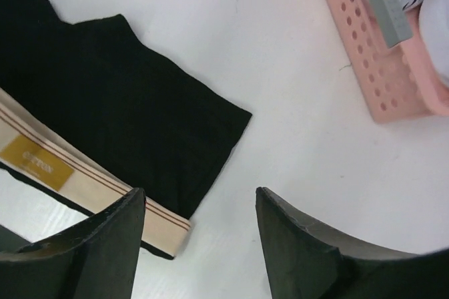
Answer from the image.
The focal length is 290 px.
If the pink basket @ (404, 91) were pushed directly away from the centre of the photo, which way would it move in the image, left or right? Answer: right
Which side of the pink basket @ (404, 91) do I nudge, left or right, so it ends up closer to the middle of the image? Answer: right
